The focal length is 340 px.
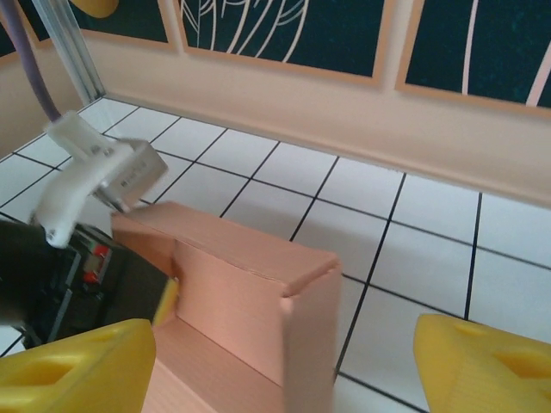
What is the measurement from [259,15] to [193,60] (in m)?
0.156

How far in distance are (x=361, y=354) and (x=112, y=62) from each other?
681mm

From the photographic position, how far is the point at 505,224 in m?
0.414

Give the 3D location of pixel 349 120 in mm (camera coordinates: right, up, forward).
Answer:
(112, 134, 510)

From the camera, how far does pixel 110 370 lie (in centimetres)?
7.2

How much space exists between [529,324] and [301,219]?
10.22 inches

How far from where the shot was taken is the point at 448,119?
44.1 cm

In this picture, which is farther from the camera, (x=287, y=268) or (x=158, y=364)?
(x=158, y=364)

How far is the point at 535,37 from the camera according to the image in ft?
1.145

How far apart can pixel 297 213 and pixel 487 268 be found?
0.226 m

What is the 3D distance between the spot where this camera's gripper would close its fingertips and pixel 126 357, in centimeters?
3.9

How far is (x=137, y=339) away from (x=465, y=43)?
0.444 metres

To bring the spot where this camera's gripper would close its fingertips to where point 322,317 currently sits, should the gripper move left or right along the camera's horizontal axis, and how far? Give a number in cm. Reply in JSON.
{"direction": "right", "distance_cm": 2.0}

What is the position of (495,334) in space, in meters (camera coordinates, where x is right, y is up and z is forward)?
(0.049, -0.028, 0.076)

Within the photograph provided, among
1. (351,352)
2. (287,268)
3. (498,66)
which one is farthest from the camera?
(498,66)

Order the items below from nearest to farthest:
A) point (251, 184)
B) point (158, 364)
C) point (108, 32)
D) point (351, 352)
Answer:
1. point (158, 364)
2. point (351, 352)
3. point (251, 184)
4. point (108, 32)

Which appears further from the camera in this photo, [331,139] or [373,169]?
[331,139]

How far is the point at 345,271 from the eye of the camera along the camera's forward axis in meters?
0.380

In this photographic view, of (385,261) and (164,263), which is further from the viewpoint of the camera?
(385,261)

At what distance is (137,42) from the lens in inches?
23.62

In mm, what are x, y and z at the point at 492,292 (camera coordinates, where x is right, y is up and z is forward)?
(228, -87, 352)

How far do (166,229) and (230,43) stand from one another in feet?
1.351

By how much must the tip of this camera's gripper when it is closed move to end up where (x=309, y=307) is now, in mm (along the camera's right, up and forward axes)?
(13, -8, 54)

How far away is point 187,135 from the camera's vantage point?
57.7 centimetres

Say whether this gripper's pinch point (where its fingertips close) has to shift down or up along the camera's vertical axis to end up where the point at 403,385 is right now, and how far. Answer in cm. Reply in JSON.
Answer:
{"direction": "down", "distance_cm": 12.0}

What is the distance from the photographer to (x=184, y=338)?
0.235m

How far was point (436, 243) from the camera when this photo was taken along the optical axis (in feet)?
1.308
